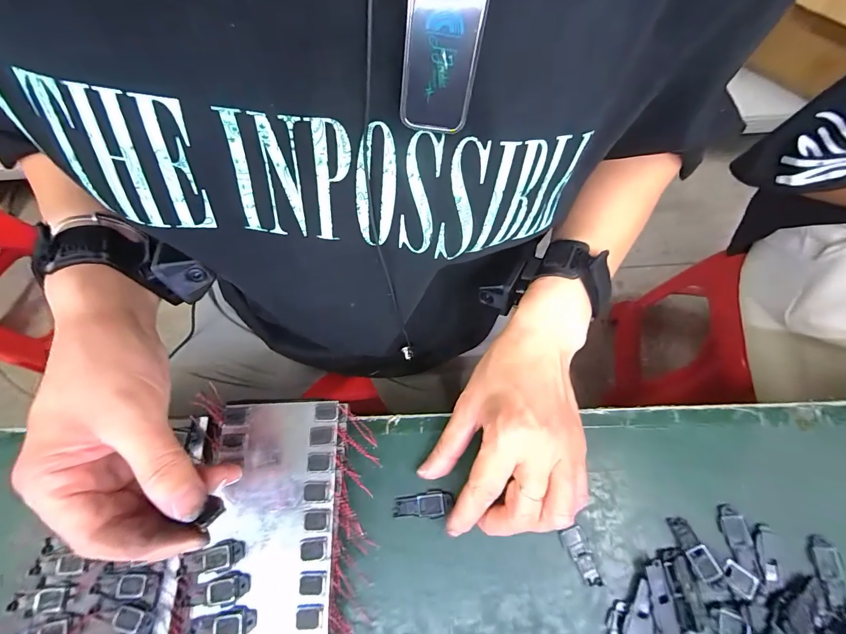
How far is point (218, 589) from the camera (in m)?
0.224
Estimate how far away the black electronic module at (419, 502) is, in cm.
26.1
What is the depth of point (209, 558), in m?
0.231
